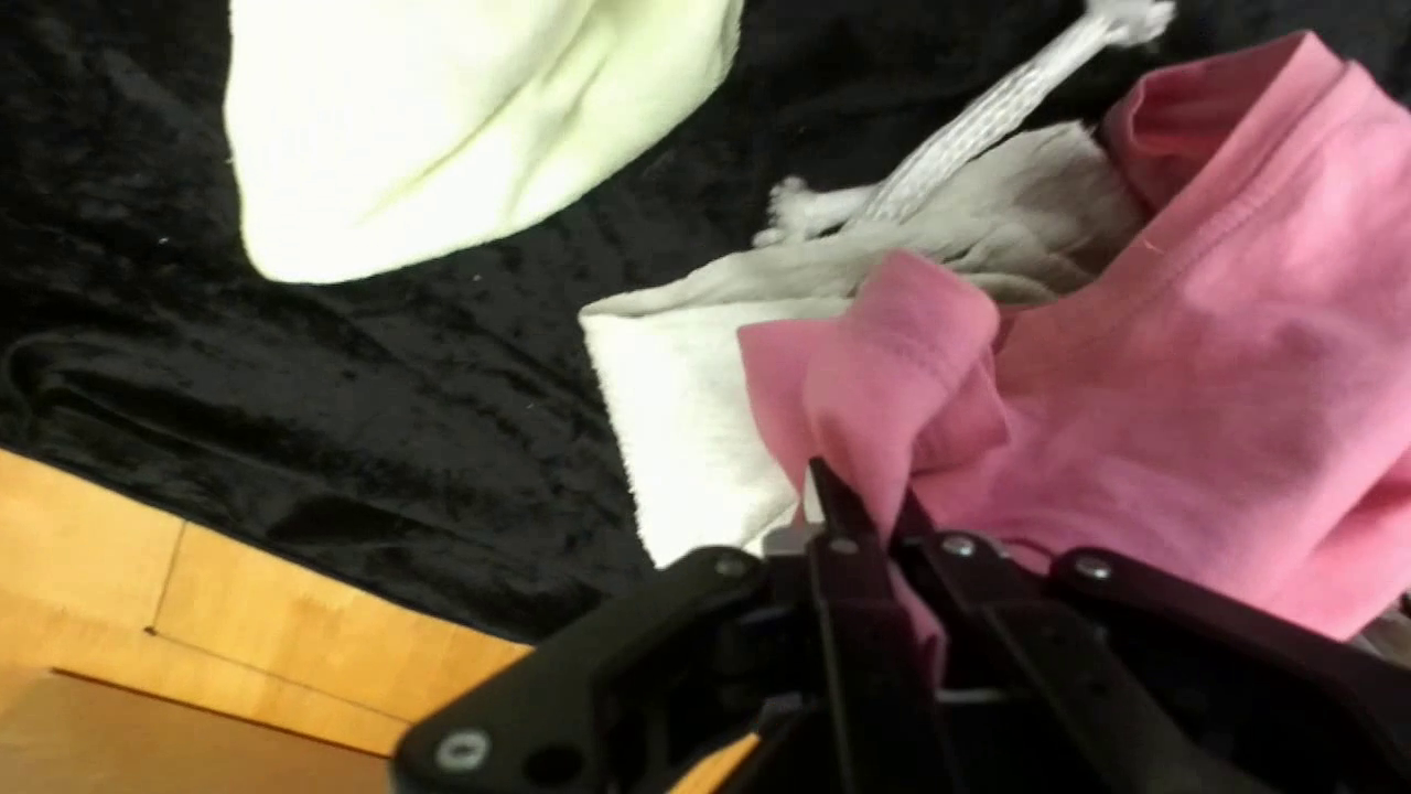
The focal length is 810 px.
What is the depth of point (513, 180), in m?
0.25
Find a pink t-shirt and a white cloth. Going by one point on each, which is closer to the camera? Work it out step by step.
Pink t-shirt: pixel (1061, 464), depth ≈ 17.5 cm
White cloth: pixel (433, 117), depth ≈ 23.4 cm
Comparison: 17.5 < 23.4
Answer: pink t-shirt
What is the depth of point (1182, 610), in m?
0.11
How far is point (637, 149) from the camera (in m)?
0.26
